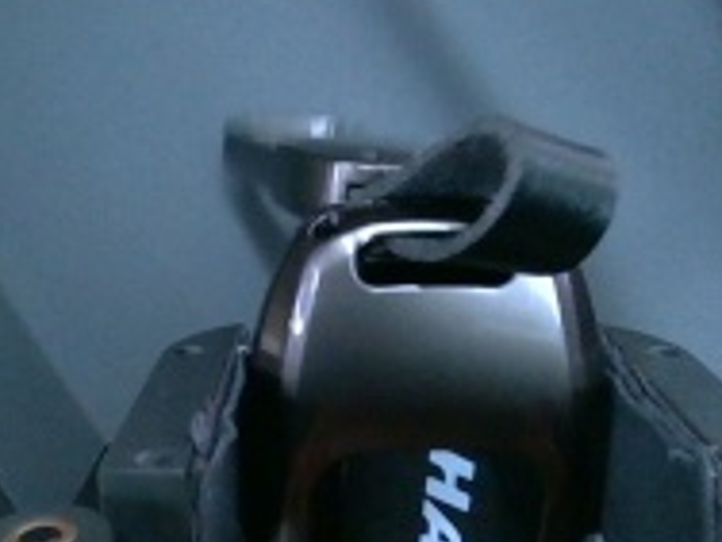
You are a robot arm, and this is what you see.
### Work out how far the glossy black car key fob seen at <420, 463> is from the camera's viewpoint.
80mm

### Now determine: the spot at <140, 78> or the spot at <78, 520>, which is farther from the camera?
the spot at <140, 78>

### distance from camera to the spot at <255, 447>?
84mm

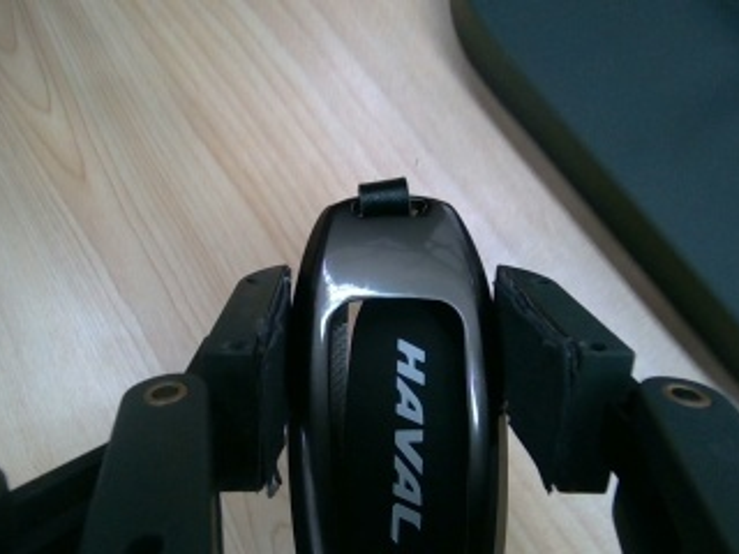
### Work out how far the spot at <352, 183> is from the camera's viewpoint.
207mm

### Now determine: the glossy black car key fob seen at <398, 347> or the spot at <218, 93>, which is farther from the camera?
the spot at <218, 93>

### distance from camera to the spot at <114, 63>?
227mm

